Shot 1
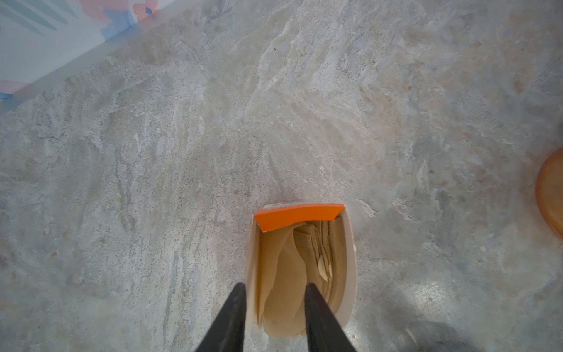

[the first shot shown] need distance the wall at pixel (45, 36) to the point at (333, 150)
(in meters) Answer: 0.394
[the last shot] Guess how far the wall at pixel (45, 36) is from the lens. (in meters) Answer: 0.256
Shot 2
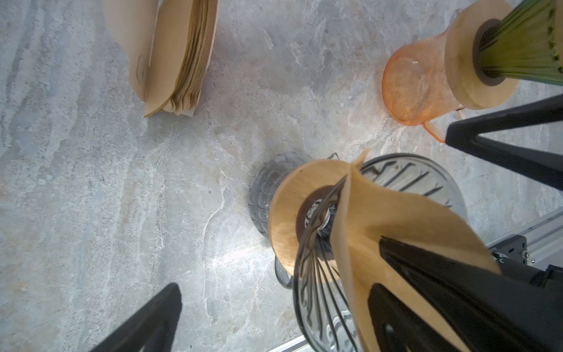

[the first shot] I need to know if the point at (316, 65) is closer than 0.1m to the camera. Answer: No.
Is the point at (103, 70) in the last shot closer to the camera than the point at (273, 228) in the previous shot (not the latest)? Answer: No.
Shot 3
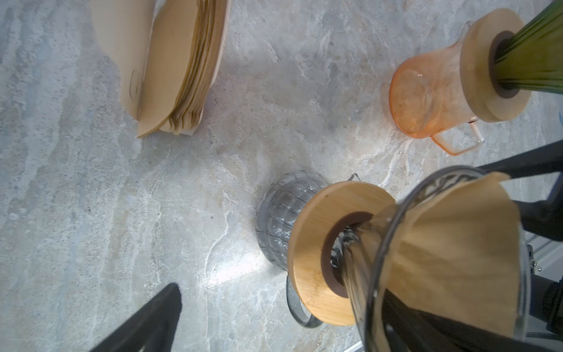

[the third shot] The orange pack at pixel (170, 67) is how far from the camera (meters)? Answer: 0.158
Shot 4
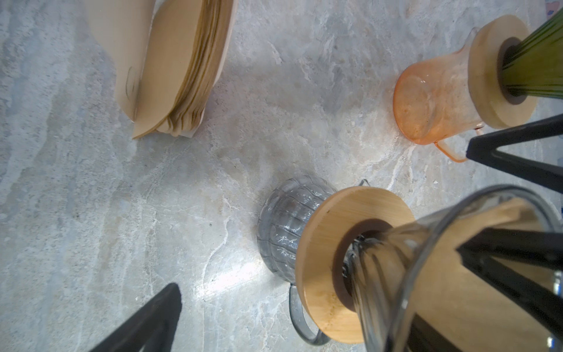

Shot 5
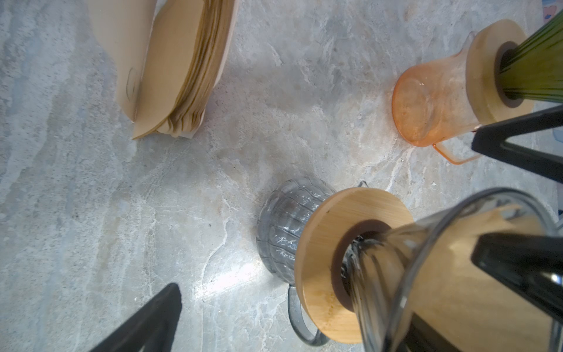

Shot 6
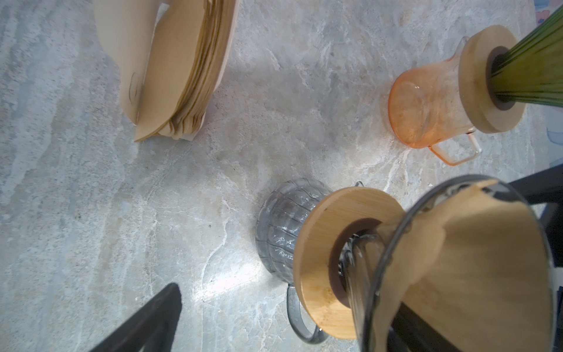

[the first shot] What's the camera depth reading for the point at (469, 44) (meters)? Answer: 0.233
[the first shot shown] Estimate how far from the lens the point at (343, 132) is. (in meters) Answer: 0.232
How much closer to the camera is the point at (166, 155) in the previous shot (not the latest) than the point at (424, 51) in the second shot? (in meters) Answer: 0.043
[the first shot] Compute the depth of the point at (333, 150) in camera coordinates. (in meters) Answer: 0.231
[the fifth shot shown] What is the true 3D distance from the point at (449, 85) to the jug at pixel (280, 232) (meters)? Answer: 0.231
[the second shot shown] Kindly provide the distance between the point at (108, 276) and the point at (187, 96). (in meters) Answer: 0.210
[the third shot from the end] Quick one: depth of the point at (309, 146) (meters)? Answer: 0.239
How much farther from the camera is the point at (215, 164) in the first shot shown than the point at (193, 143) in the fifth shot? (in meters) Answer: 0.040
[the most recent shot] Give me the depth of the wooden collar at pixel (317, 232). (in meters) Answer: 0.126
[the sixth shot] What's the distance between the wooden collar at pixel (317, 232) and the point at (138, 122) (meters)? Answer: 0.182
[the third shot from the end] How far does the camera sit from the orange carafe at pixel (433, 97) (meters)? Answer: 0.226
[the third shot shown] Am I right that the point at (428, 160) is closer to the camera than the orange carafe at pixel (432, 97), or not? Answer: No.
